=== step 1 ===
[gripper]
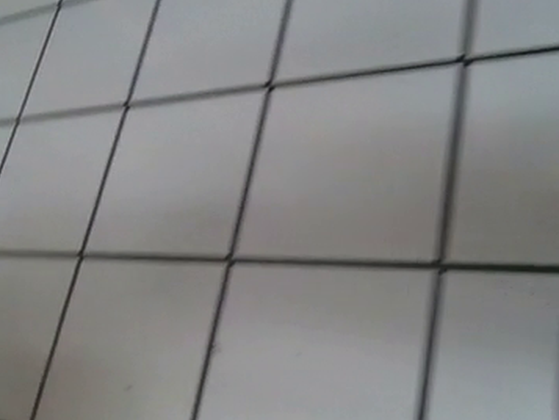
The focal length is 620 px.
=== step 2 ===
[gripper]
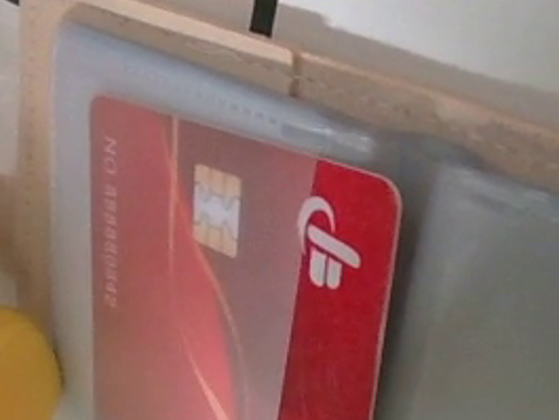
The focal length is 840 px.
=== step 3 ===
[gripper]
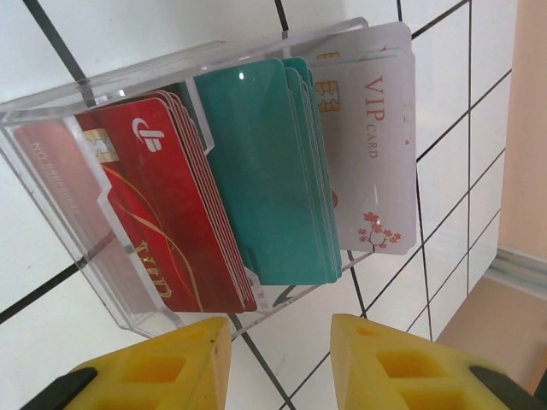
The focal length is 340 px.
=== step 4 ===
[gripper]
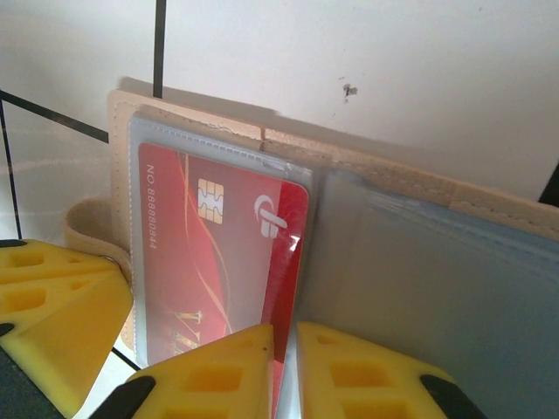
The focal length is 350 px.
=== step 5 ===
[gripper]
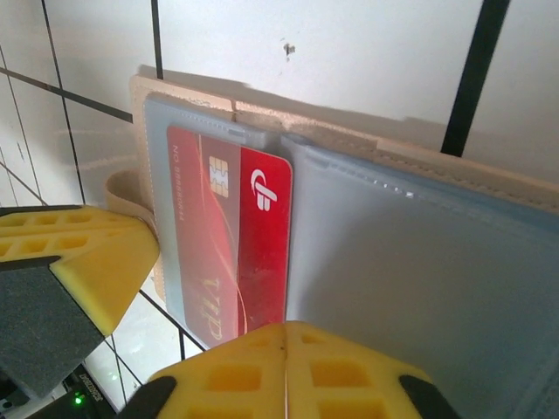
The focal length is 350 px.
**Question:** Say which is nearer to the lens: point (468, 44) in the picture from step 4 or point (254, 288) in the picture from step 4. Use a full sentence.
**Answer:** Point (468, 44) in the picture from step 4 and point (254, 288) in the picture from step 4 differ in depth, and the closer of them is point (468, 44) in the picture from step 4.

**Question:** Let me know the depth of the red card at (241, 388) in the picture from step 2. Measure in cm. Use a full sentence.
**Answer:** Judging by eye, the red card at (241, 388) in the picture from step 2 is 11.2 centimeters from the camera.

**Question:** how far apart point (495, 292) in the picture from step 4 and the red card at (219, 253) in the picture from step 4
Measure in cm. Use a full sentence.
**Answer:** The 3D distance between point (495, 292) in the picture from step 4 and the red card at (219, 253) in the picture from step 4 comes to 6.5 centimeters.

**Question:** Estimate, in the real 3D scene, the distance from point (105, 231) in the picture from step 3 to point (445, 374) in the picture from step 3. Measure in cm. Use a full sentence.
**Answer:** The straight-line distance between point (105, 231) in the picture from step 3 and point (445, 374) in the picture from step 3 is 11.2 centimeters.

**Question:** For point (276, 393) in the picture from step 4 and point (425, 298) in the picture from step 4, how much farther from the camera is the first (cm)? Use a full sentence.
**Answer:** How much farther point (276, 393) in the picture from step 4 is than point (425, 298) in the picture from step 4 from the camera: 2.4 centimeters.

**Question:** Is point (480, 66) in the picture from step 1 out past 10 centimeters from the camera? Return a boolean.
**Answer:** True

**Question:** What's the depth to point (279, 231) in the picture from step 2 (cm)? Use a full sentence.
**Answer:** From where the picture was taken, point (279, 231) in the picture from step 2 is about 10.2 centimeters away.

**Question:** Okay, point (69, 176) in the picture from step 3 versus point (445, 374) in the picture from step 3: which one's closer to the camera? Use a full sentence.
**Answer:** Of point (69, 176) in the picture from step 3 and point (445, 374) in the picture from step 3, the shallower in depth is point (445, 374) in the picture from step 3.

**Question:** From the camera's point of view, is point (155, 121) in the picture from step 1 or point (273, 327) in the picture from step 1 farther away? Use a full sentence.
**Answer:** Ranking point (273, 327) in the picture from step 1 and point (155, 121) in the picture from step 1 by depth, the farther comes out as point (155, 121) in the picture from step 1.

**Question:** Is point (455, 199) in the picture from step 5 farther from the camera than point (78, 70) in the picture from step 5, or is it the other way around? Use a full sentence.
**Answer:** Looking at point (455, 199) in the picture from step 5 and point (78, 70) in the picture from step 5, the one further back is point (78, 70) in the picture from step 5.

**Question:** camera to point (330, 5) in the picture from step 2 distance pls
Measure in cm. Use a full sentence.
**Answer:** Point (330, 5) in the picture from step 2 appears at a camera distance of 10.4 centimeters.

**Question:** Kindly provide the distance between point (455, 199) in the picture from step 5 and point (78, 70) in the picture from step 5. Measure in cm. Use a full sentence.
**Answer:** In the real scene, point (455, 199) in the picture from step 5 and point (78, 70) in the picture from step 5 are separated by 17.5 centimeters, point to point.

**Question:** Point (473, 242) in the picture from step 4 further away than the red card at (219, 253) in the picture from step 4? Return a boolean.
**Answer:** False

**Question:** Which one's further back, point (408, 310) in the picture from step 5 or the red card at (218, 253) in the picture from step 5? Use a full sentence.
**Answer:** Of point (408, 310) in the picture from step 5 and the red card at (218, 253) in the picture from step 5, the one farther from the camera is the red card at (218, 253) in the picture from step 5.

